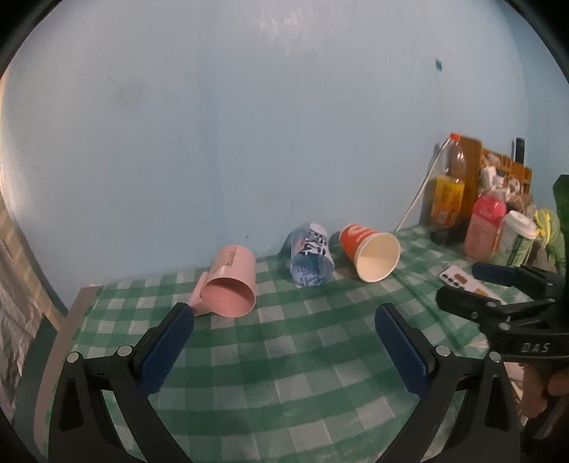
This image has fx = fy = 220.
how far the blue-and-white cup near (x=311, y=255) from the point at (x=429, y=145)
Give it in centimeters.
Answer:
roughly 44.3 centimetres
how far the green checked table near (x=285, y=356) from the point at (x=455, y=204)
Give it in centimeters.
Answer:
roughly 52.8 centimetres
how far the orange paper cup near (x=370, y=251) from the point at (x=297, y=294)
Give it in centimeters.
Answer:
roughly 16.2 centimetres
